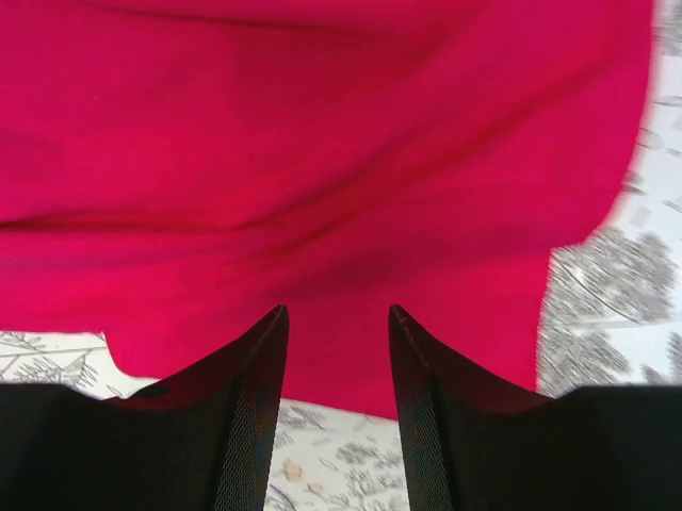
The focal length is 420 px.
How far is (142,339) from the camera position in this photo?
0.671ft

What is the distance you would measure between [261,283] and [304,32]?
102 mm

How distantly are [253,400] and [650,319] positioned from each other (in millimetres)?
190

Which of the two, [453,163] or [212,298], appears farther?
[212,298]

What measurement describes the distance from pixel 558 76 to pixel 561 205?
49 millimetres

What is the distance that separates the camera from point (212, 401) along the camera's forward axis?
2.58 inches

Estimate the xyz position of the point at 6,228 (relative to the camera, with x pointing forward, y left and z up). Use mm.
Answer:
(180, 145, 14)

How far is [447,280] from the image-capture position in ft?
0.606

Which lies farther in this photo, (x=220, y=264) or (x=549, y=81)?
(x=220, y=264)

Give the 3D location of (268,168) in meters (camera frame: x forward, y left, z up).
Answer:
(0.165, 0.029, 0.036)

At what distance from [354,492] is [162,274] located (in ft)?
0.564

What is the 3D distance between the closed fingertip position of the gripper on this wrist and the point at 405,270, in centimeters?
4.8

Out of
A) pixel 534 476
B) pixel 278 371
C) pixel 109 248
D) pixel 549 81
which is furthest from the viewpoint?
pixel 109 248

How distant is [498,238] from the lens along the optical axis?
0.572ft

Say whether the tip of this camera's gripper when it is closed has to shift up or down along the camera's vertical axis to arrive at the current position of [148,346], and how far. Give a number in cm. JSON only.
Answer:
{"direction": "down", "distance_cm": 2.3}

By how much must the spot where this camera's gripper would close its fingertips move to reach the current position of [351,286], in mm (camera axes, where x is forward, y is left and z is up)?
(39, -6, 7)

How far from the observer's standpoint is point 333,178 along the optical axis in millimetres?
166

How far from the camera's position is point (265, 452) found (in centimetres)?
10.3

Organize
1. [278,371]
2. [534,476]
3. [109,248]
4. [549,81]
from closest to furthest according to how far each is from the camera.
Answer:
[534,476]
[278,371]
[549,81]
[109,248]

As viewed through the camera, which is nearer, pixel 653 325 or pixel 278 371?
pixel 278 371

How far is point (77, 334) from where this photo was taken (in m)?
0.207

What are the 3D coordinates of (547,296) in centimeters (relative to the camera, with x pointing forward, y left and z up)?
(18.7, -9.2, -1.6)

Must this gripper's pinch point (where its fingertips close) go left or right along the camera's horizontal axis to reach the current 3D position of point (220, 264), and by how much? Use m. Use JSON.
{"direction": "left", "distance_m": 0.053}

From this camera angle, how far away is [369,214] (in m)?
0.173

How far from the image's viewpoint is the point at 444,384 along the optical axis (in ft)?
0.255

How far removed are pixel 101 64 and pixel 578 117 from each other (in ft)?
0.569

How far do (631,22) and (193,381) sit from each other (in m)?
0.172
